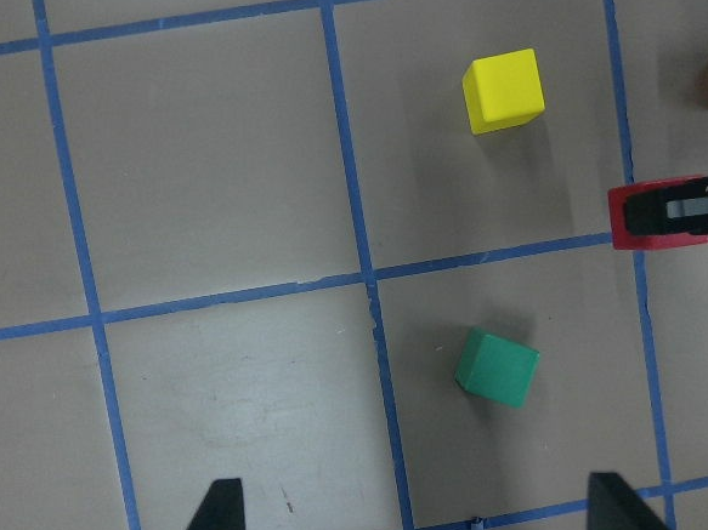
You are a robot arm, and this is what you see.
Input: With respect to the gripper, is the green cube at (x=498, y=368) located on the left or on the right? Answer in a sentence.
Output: Compared with the jaws, the green cube at (x=498, y=368) is off to the right.
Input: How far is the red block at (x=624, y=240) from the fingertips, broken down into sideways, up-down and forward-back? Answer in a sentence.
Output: Relative to the jaws and in their own frame, the red block at (x=624, y=240) is 17 centimetres right, 6 centimetres up and 25 centimetres forward.
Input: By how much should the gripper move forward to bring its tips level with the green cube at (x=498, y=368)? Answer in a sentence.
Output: Along the tool axis, the green cube at (x=498, y=368) sits beyond the tool tip by 29 centimetres.
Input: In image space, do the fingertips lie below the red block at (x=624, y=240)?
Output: Yes.
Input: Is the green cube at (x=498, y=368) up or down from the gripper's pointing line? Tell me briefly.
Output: Shift down.
